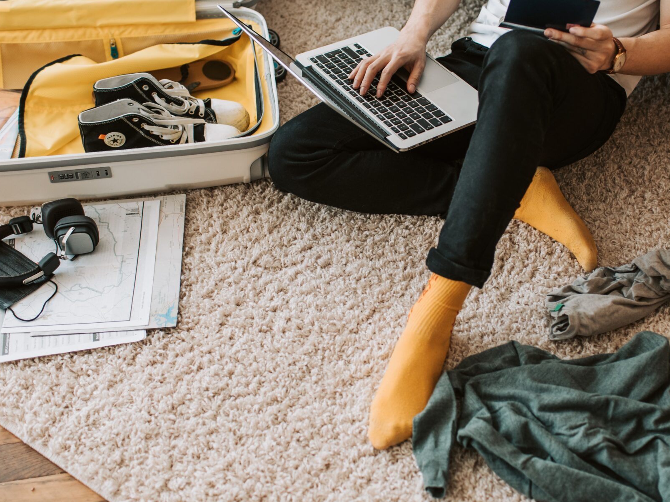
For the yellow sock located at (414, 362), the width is 0.08 metres.
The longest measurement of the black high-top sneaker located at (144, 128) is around 0.26 metres.
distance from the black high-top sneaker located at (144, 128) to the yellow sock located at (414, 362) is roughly 0.61 metres
